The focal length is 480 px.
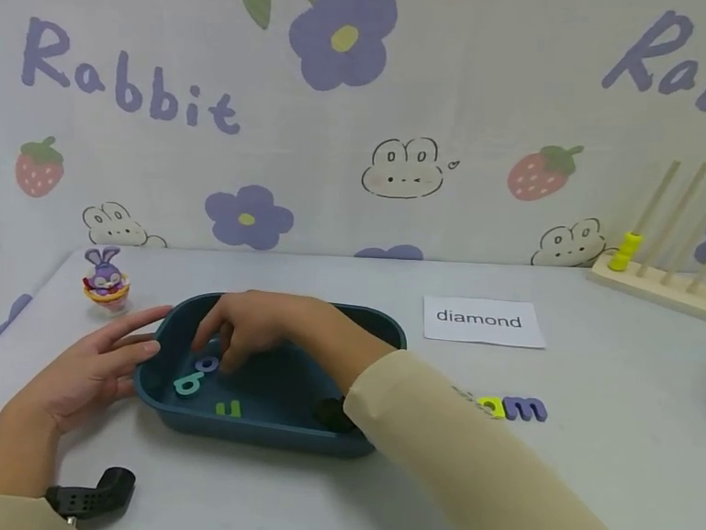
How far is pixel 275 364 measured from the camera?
18.55 inches

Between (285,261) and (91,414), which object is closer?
(91,414)

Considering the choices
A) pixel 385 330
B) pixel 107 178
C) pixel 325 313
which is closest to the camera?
pixel 325 313

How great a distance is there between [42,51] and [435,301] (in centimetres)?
55.7

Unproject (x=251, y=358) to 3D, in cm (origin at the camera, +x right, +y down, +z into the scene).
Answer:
(-10.2, 10.5, 47.2)

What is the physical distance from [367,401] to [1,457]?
0.286 m

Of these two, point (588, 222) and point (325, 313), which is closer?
point (325, 313)

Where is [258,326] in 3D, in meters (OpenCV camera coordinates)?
(-0.082, 0.059, 0.404)

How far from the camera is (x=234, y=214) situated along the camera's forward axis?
2.090ft

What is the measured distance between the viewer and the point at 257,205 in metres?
0.629

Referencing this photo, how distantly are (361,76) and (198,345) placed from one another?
1.158 feet

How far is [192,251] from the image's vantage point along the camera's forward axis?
68.1cm

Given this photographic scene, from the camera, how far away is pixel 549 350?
0.552 m

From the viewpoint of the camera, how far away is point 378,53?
49.7 cm

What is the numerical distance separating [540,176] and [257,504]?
49.4 cm

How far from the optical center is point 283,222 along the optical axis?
2.122 ft

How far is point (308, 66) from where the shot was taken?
501mm

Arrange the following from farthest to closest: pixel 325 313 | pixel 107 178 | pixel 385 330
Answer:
pixel 107 178 → pixel 385 330 → pixel 325 313

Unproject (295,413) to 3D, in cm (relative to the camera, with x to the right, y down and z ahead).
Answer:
(-5.0, 14.4, 41.1)

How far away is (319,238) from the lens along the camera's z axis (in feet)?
2.193

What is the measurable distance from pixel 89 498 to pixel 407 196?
1.577 ft

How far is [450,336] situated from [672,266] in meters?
0.322
